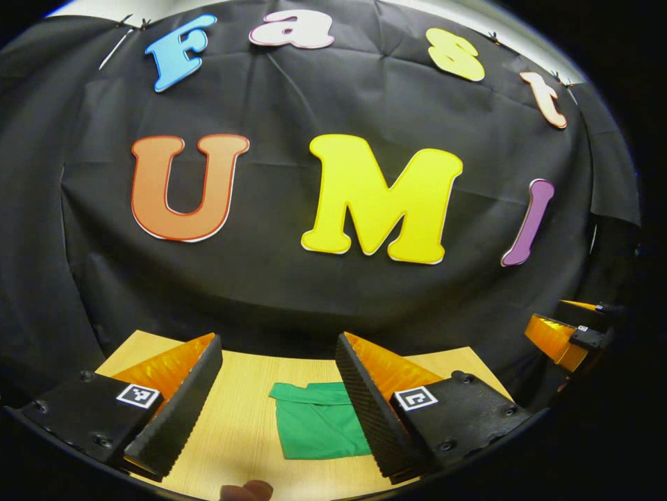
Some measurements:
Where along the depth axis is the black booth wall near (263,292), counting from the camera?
Its depth is about 45.2 cm.
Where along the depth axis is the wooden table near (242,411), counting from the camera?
Its depth is about 28.9 cm.
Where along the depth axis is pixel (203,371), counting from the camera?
Its depth is about 8.5 cm.
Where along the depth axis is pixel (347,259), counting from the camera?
Its depth is about 45.5 cm.
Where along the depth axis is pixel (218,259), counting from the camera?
Its depth is about 42.6 cm.
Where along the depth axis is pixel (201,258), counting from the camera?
Its depth is about 41.9 cm.
